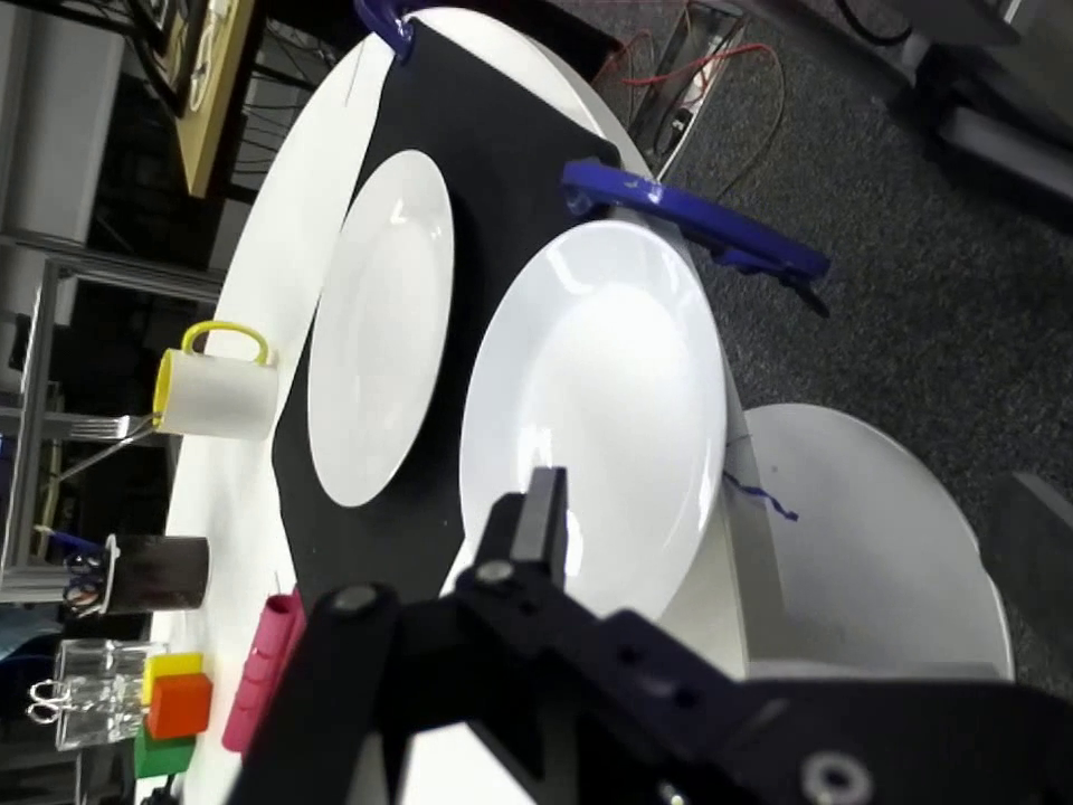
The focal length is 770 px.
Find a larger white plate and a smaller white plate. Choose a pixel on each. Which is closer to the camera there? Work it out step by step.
Larger white plate: at (597, 378), depth ≈ 35.3 cm
Smaller white plate: at (383, 309), depth ≈ 53.9 cm
Comparison: 35.3 < 53.9
Closer: larger white plate
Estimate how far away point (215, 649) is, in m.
0.84
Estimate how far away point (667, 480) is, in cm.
30.8
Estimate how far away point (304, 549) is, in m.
0.63
